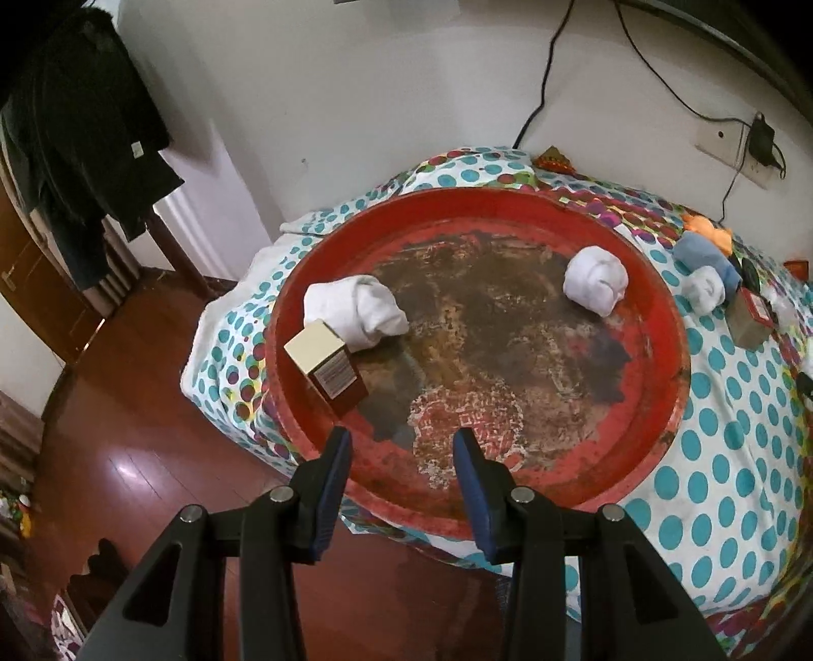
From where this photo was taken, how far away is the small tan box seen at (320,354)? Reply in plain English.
It's 0.166 m away.
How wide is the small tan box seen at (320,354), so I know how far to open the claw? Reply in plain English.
0.028 m, roughly.
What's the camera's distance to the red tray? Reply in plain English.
I'd estimate 0.189 m.
